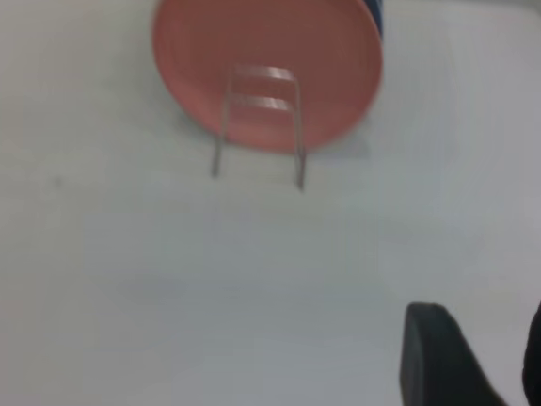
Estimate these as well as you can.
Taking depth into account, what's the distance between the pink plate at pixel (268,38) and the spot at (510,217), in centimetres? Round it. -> 28 cm.
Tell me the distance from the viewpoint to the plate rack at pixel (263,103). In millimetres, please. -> 554 mm.
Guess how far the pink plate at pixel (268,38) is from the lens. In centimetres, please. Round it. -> 51 cm.
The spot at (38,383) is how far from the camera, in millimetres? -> 439 mm.
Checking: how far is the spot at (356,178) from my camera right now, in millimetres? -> 565 mm.
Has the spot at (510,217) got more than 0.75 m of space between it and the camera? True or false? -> False.
